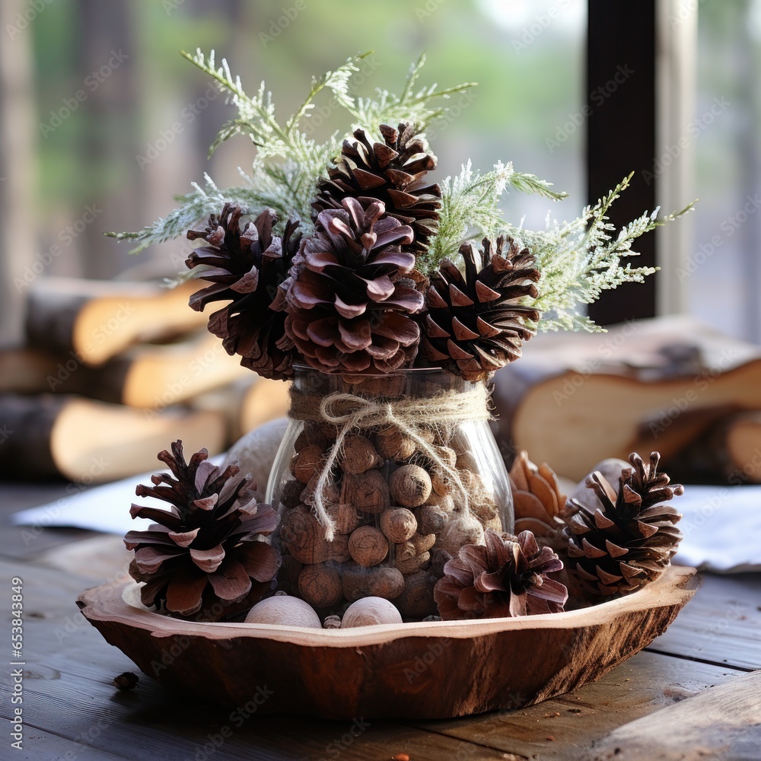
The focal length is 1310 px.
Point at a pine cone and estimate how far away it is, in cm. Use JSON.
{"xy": [355, 292], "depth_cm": 63.7}
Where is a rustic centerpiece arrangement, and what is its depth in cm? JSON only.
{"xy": [389, 407], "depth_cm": 66.9}
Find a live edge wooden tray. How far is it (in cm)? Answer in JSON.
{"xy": [387, 657], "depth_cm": 59.5}
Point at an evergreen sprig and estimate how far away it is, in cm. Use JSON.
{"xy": [286, 147], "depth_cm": 72.8}
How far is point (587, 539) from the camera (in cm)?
69.6
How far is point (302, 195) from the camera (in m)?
0.729
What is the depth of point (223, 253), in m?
0.671
